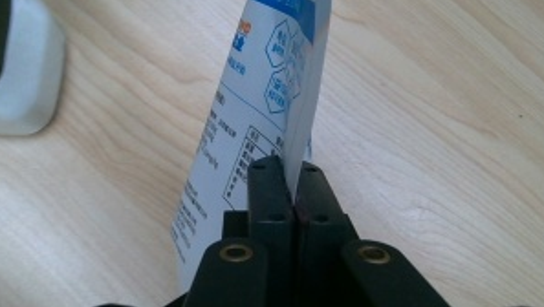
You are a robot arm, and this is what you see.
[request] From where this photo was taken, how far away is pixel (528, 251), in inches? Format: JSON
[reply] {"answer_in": 10.1}
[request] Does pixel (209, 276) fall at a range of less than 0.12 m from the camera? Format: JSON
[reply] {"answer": true}
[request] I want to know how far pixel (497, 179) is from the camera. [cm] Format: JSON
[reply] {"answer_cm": 26.3}
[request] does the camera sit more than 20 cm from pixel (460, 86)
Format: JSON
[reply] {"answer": true}
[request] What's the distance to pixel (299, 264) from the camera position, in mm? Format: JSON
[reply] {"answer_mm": 80}
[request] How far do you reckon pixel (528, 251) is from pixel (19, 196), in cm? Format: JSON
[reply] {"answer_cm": 31.0}
